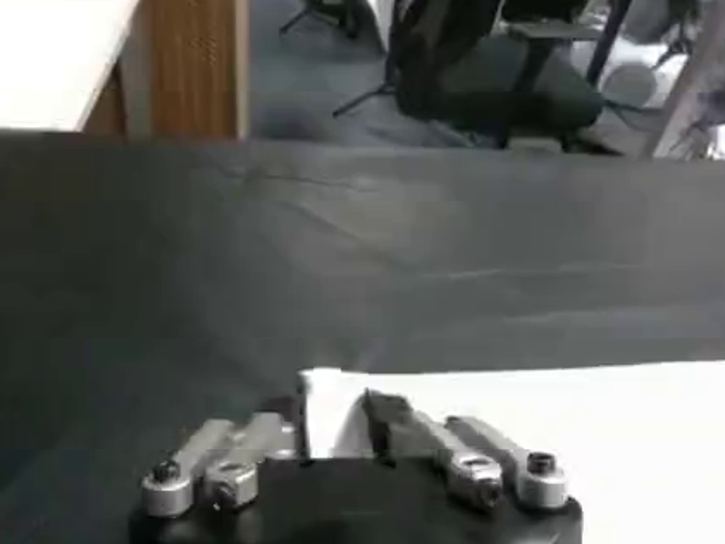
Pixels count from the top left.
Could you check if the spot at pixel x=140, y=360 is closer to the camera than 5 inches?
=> Nope
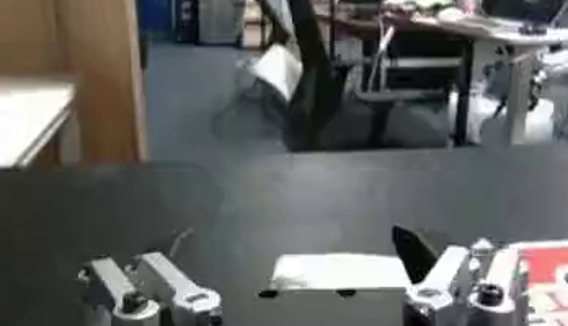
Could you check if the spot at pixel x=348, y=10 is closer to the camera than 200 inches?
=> Yep
